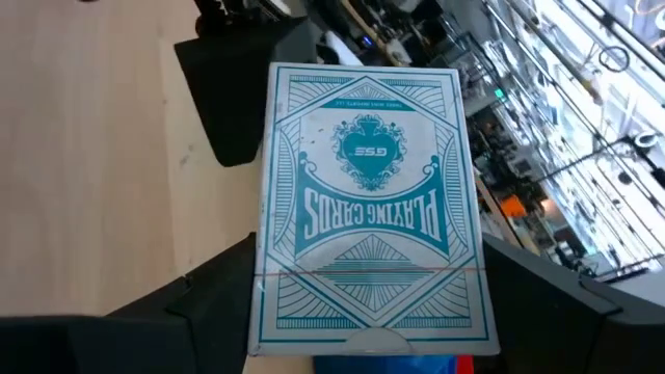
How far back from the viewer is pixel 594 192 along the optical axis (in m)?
3.606

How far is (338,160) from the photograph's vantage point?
0.104 meters

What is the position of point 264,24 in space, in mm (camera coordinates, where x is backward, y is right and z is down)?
(-151, -31, -74)

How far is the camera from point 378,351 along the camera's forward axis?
0.086 m

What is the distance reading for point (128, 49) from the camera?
1.001ft

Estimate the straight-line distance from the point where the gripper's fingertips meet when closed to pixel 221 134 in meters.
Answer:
0.064

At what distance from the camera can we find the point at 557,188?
387.6 cm

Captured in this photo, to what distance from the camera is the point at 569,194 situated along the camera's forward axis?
12.414 ft

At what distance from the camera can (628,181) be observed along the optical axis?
11.112 ft

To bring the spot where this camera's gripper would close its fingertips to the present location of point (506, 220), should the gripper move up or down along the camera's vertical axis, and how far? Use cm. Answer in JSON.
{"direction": "down", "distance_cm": 20.4}

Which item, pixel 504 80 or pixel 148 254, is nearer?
pixel 148 254

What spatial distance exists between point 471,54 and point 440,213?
17.388ft

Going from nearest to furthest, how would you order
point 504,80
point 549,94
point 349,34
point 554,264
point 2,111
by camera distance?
1. point 554,264
2. point 2,111
3. point 349,34
4. point 549,94
5. point 504,80

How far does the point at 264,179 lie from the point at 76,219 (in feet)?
0.560

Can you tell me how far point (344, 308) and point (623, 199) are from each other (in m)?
4.443

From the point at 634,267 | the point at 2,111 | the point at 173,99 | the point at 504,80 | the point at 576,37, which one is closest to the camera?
the point at 2,111

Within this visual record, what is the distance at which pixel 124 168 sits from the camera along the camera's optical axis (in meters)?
0.244

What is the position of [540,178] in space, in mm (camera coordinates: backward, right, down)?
(-4005, 2475, -121)

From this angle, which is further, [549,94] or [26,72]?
[549,94]

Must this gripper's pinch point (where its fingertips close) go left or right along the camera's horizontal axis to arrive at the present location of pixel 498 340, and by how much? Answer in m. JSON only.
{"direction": "right", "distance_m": 0.032}

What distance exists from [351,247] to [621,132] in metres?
4.447

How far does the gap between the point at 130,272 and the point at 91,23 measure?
224mm

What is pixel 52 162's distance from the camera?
207mm

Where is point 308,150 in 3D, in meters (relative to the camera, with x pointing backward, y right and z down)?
(-0.105, -0.008, -0.012)

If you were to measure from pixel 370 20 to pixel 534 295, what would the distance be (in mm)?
2686

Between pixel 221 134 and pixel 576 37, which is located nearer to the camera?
pixel 221 134

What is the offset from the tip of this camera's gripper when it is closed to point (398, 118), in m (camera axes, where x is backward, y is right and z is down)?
(-0.001, 0.011, -0.041)
